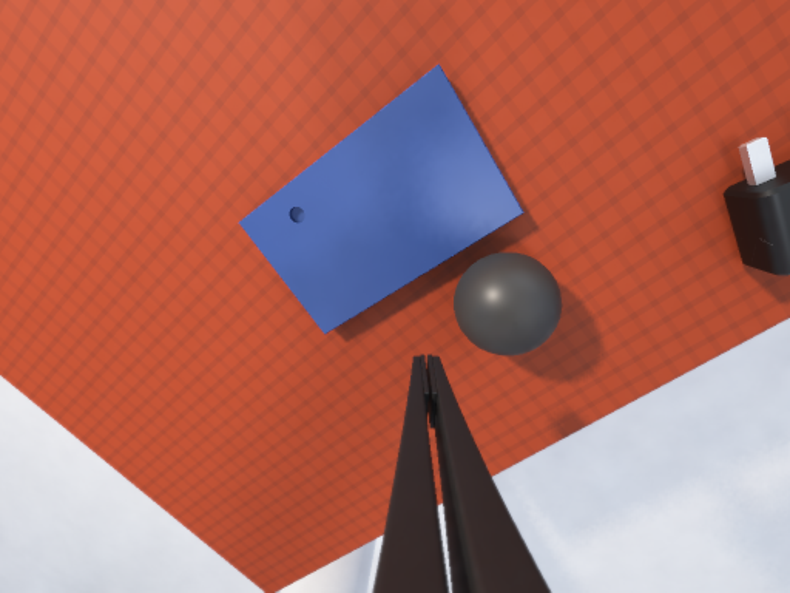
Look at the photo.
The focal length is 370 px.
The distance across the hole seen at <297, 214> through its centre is 7 millimetres.
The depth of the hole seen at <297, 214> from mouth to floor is 3 millimetres.
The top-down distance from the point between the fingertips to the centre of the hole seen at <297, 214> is 71 millimetres.
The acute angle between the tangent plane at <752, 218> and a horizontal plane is 88°.
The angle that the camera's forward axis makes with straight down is 21°.
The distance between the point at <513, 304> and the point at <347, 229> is 77 millimetres.
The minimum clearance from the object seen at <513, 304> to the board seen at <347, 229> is 7 millimetres.
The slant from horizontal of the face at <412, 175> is 0°.
